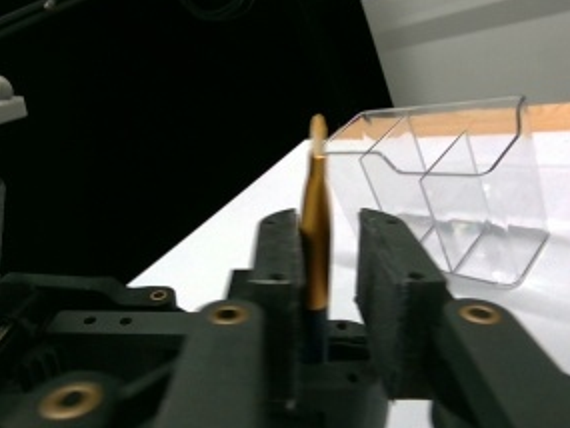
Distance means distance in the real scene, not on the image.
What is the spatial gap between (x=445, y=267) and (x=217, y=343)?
0.860ft

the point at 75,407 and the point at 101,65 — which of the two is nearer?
the point at 75,407

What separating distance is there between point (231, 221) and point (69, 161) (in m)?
0.720

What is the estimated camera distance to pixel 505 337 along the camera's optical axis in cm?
6.4

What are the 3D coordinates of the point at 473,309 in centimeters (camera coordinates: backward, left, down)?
(-7.2, -3.1, 1.6)

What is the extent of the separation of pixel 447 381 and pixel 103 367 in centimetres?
9.5

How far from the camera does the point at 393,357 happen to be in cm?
7.9

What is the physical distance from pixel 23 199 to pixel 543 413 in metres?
1.171

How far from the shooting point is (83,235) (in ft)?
3.628

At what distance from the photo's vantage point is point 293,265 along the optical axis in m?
0.082

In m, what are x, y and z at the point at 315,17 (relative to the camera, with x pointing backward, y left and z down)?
(-1.391, -0.096, -0.628)

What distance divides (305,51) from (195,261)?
1.084m

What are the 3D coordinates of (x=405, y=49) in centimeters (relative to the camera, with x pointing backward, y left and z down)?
(-145.1, -40.2, -55.1)

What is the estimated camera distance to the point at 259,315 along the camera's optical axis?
0.233 ft

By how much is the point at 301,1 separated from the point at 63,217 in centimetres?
93.5

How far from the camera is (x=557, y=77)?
1285 millimetres

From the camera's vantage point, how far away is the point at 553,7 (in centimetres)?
118.8

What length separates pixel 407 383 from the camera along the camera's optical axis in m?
0.080

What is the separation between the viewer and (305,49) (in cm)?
138.8

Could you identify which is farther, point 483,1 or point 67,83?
point 483,1

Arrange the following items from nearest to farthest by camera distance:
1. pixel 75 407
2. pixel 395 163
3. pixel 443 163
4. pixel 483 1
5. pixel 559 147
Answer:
pixel 75 407, pixel 443 163, pixel 395 163, pixel 559 147, pixel 483 1

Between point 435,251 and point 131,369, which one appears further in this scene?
point 435,251

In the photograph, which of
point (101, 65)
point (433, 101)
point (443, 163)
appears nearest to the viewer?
point (443, 163)
